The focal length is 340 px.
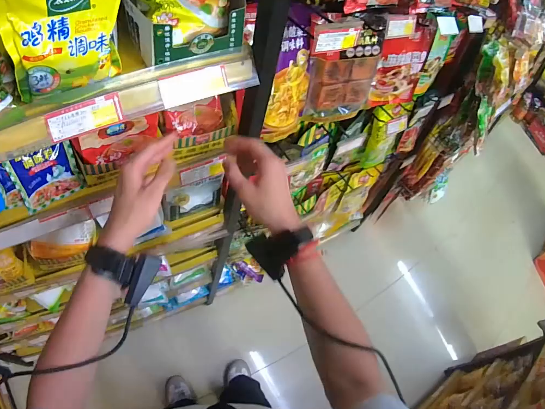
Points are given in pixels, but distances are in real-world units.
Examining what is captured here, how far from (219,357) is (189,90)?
3.960 ft

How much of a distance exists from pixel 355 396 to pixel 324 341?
0.269 feet

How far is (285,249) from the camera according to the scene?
43.0 cm

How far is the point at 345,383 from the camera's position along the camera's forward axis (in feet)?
1.188

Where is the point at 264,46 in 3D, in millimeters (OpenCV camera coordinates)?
(-3, -204, 406)

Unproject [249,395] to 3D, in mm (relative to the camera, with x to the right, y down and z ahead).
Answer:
(-34, 528, 828)

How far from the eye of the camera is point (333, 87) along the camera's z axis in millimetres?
676

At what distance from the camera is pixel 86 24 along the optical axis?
0.825ft

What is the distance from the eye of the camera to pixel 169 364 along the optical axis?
120.5 cm

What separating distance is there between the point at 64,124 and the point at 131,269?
0.190 metres

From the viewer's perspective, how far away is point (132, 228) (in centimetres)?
36.0

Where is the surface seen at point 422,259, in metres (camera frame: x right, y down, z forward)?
(0.817, 0.304, 1.677)

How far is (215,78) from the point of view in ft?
1.365

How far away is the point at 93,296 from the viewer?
320 mm

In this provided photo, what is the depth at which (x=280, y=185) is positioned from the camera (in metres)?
0.447
